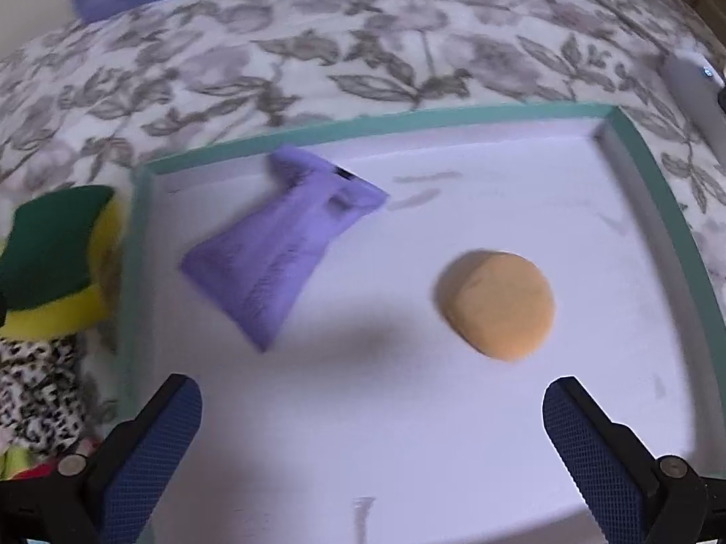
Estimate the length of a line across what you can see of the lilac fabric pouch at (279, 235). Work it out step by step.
Actual size ≈ 9.0 cm
Edges: (221, 308), (335, 166)
Size in the image = sqrt((335 - 221)^2 + (308 - 166)^2) = 182 px
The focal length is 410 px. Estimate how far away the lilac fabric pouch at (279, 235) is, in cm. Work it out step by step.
Distance = focal length * actual size / size in the image = 410 * 9.0 / 182 = 20.3 cm
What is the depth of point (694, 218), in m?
0.215
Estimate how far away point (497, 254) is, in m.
0.192
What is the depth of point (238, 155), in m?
0.220
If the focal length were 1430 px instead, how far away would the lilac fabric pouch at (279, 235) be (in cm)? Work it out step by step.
Distance = focal length * actual size / size in the image = 1430 * 9.0 / 182 = 70.7 cm
